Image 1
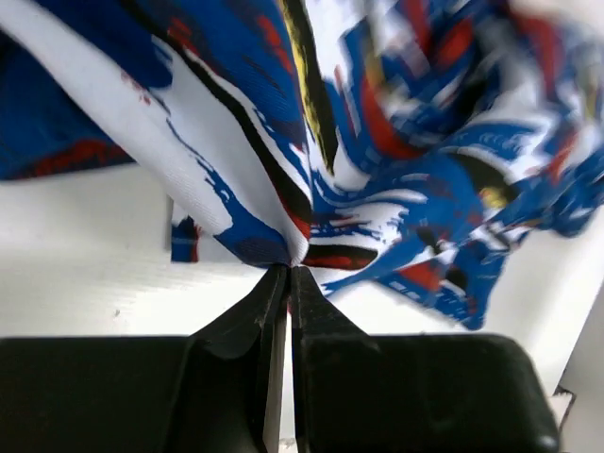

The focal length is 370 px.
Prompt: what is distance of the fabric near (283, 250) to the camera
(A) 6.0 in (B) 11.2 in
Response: A

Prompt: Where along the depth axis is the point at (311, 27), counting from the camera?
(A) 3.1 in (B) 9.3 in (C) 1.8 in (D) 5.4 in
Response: B

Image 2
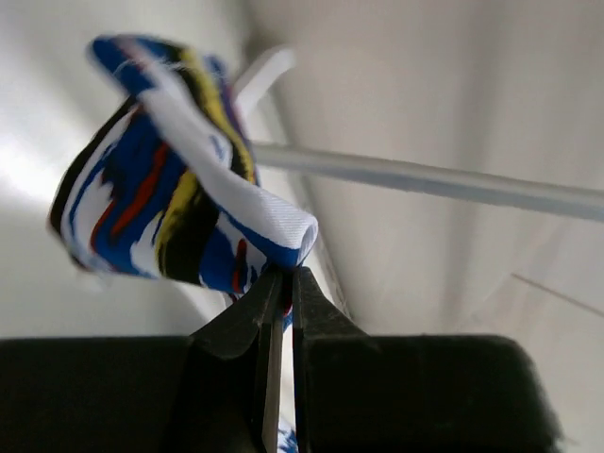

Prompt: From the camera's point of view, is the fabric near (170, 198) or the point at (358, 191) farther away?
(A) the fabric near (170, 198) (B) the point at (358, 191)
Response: B

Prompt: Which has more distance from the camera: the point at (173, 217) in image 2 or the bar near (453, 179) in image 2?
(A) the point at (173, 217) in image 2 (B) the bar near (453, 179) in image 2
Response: B

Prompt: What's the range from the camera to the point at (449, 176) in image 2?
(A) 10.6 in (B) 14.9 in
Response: A

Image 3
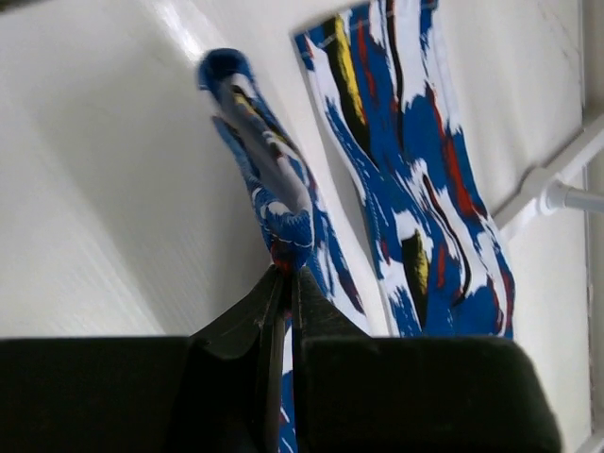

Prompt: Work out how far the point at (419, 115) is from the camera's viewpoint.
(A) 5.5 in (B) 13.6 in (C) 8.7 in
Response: B

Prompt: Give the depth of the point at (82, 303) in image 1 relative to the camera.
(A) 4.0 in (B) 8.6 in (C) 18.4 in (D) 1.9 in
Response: B

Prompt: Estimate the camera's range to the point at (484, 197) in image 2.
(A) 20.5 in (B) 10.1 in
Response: B

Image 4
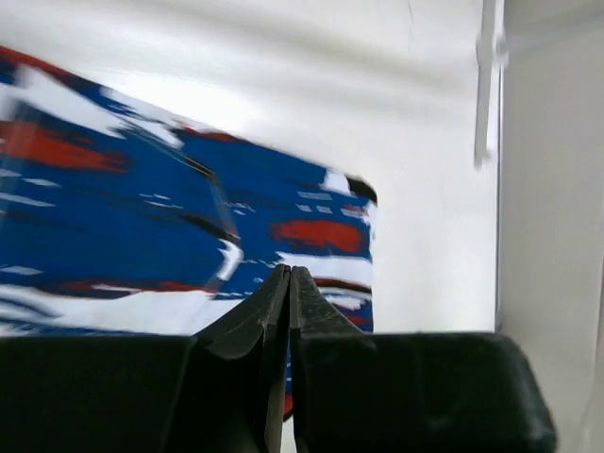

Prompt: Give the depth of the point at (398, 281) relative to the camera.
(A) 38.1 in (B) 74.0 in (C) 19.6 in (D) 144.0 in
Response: C

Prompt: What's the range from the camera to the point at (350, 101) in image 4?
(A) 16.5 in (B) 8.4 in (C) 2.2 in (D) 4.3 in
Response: A

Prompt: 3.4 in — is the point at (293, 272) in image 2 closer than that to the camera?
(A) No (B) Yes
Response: A

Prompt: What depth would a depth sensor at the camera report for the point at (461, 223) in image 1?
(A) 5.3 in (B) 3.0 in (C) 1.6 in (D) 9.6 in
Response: D

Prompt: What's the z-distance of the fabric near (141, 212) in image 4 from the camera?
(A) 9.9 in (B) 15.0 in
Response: A

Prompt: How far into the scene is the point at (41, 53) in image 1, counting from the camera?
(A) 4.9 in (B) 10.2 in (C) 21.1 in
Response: A

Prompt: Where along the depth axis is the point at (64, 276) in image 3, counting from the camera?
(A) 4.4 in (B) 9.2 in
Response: B

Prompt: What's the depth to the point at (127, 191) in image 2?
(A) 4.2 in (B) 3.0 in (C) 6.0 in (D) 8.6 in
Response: C

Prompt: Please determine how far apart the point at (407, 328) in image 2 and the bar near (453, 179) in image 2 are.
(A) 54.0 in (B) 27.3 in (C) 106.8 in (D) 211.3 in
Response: B

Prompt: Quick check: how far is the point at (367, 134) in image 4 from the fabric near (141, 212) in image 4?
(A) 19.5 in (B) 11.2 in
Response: B

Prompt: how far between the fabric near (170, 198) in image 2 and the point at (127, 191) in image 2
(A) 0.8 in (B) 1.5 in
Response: A

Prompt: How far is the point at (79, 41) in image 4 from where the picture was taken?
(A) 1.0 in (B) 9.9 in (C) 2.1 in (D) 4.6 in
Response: B

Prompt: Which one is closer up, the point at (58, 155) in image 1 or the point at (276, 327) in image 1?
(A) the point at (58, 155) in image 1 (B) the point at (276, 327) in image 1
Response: B

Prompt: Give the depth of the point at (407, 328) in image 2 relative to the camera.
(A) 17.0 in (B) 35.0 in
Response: B

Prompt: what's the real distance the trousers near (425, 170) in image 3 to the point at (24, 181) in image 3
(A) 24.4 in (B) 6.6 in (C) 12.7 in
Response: C

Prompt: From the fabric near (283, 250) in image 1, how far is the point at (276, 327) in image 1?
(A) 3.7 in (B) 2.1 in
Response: B

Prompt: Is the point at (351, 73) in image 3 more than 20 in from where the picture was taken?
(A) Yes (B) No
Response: B

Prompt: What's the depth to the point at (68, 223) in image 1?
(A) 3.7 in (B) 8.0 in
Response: B

